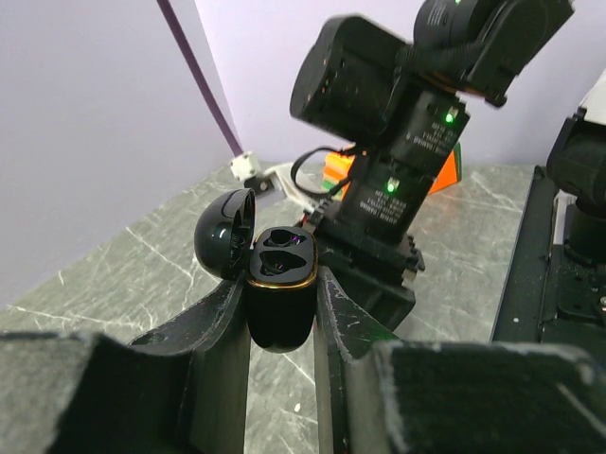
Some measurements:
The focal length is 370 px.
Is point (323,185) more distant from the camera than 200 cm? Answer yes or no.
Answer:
no
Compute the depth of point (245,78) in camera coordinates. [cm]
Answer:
~86.7 cm
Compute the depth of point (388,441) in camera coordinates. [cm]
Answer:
~3.6 cm
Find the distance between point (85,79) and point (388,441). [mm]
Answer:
~810 mm
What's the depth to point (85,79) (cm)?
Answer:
~67.3 cm
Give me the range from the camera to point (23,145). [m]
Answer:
~0.611 m
